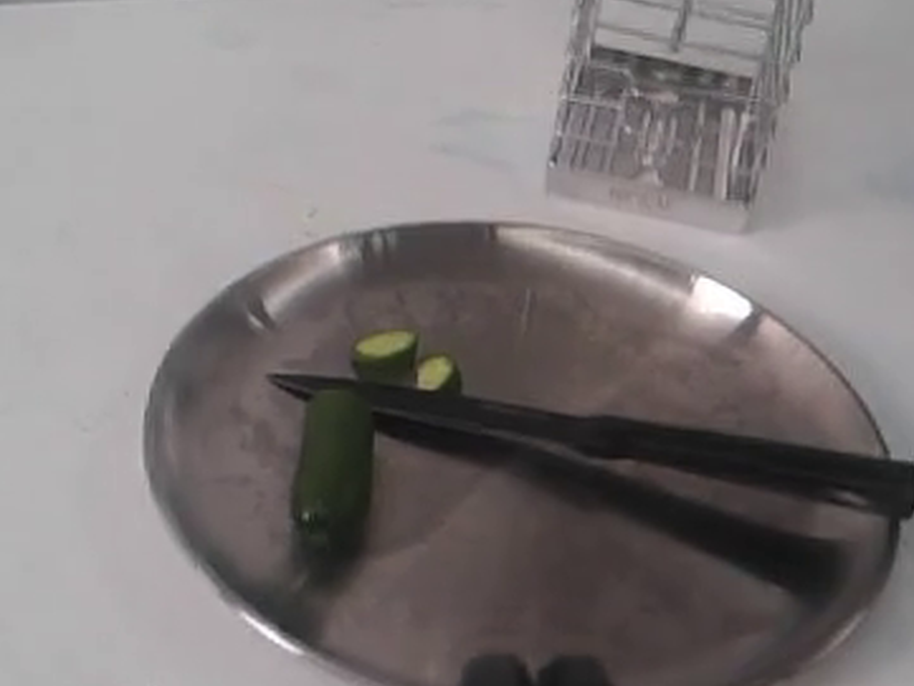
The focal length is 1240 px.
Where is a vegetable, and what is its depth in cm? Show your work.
Pixel: (332, 477)
Edges: (296, 468), (372, 475)
Size in pixels = √((372 − 296)² + (475 − 468)²) = 76 px
Actual size ≈ 2.4 cm
Depth = focal length × actual size ÷ size in pixels = 1240 × 2.4 ÷ 76 = 39.2 cm
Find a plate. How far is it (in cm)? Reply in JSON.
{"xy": [705, 586], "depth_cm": 40.3}
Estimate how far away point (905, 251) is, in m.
0.603
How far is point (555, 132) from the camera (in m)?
0.594
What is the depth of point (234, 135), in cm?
59.1
